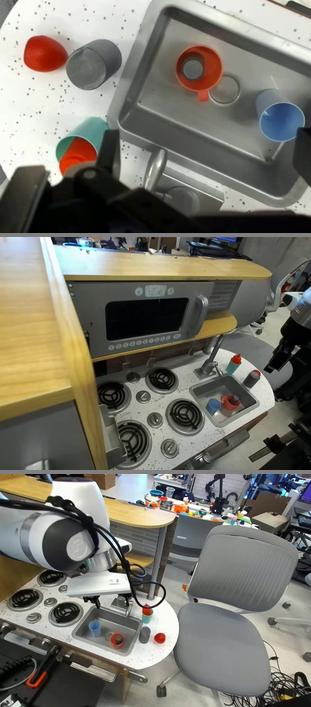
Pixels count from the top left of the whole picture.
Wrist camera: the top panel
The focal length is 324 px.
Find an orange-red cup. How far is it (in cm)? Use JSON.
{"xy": [215, 70], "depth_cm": 37.9}
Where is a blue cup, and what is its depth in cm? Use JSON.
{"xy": [281, 121], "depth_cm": 34.8}
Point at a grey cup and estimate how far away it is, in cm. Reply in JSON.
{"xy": [88, 69], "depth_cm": 32.6}
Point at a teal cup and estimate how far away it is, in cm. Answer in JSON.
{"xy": [92, 127], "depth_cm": 37.4}
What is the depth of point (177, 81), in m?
0.427
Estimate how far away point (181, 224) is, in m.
0.082
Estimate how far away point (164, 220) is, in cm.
8.5
